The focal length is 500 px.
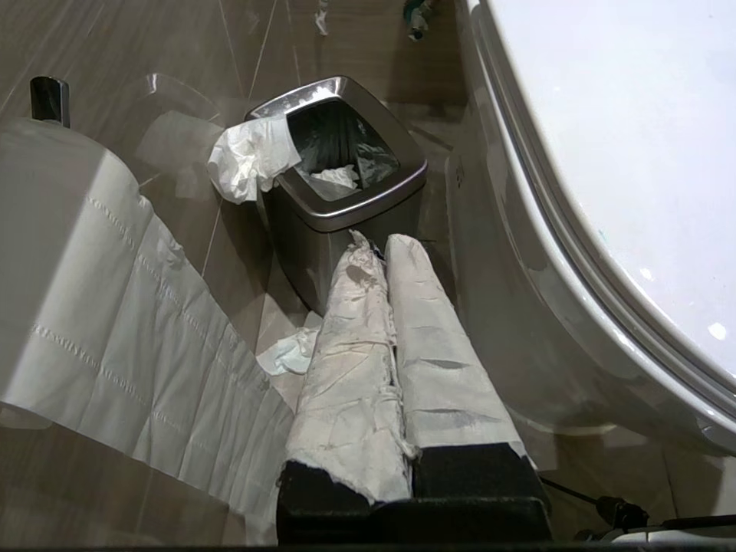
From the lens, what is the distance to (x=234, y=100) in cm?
63.4

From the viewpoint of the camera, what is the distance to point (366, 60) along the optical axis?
39.97 inches

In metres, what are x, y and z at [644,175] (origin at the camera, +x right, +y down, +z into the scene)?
(0.206, -0.075, 0.389)

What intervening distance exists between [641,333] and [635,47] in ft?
0.900

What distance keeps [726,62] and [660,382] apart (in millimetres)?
300

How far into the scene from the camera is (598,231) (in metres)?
0.363

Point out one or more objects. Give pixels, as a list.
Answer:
- bin (341, 192)

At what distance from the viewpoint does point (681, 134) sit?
41.0 centimetres

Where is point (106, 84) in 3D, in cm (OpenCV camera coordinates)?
(-18.0, -13.1, 33.0)

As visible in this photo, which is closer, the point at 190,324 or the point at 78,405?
the point at 78,405

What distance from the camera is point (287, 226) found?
63.3 cm

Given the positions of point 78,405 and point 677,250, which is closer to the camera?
point 78,405

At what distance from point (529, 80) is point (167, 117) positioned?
12.48 inches

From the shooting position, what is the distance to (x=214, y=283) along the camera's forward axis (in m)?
0.578

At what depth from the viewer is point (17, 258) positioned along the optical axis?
0.155 metres

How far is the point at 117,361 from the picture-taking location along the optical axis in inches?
7.76

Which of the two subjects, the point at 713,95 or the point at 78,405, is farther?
the point at 713,95

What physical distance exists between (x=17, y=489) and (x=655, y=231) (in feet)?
1.433
